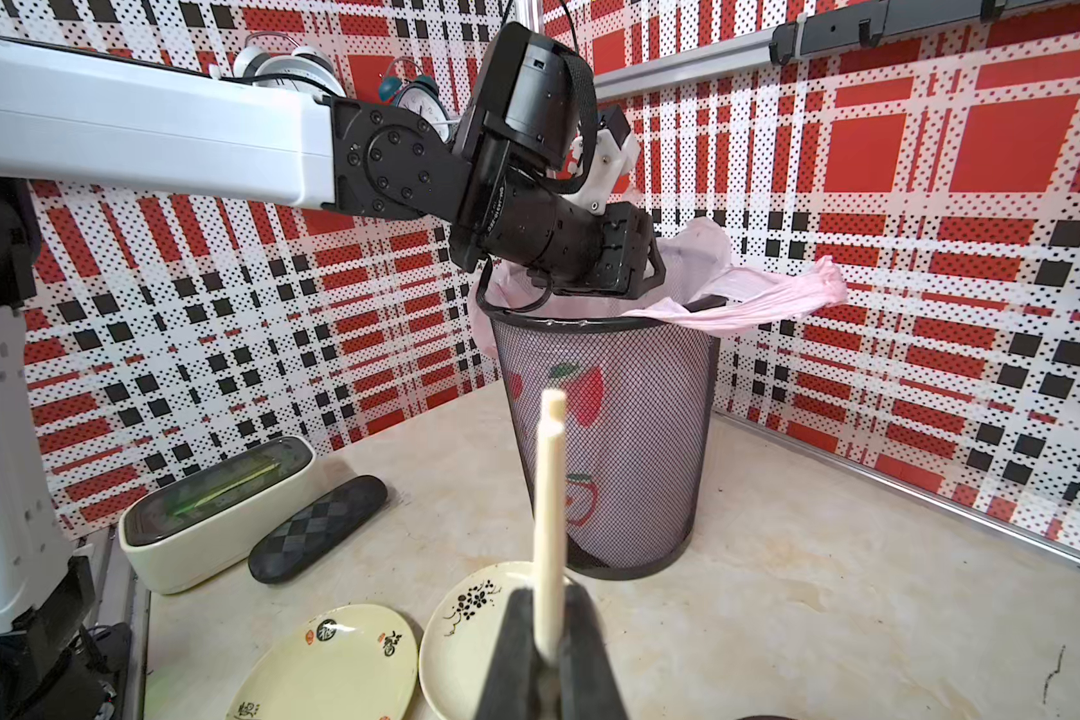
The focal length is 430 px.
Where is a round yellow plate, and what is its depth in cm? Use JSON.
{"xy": [323, 697], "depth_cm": 36.4}
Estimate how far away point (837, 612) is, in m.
0.39
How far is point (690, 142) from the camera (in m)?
0.61
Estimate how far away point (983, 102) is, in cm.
38.5
